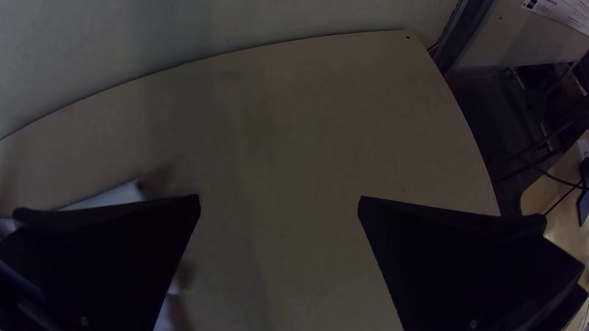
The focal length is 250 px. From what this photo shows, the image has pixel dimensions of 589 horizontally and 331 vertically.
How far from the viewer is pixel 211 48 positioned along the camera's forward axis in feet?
1.057

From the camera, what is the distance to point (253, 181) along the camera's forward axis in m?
0.268

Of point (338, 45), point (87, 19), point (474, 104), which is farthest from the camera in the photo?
point (474, 104)

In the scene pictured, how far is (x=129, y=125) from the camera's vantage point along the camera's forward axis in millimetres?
284

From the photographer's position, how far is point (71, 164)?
26.2cm

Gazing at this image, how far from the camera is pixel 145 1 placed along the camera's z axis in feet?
0.706

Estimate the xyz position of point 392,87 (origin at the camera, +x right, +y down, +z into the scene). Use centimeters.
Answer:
(13.3, -10.2, 31.1)

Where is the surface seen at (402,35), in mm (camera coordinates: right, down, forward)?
(181, -206, 345)

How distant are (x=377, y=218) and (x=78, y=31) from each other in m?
0.391

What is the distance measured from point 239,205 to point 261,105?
12.3cm

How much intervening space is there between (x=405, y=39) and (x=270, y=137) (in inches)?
10.77

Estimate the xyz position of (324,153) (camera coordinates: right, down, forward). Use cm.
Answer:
(3.3, -1.4, 28.0)

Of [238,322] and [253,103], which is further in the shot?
[253,103]

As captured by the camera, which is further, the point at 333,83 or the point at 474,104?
the point at 474,104

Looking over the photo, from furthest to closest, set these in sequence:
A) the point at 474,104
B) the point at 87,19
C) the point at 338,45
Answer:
the point at 474,104 → the point at 338,45 → the point at 87,19

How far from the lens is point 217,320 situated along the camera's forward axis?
22.0 cm

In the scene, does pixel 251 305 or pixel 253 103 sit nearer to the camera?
pixel 251 305

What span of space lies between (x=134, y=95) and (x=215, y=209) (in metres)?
0.209

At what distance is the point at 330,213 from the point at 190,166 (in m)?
0.163

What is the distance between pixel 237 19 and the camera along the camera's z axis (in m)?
0.287

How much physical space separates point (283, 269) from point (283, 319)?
0.183 ft

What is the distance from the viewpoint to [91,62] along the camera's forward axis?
0.262 meters

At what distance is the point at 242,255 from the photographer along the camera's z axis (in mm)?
245
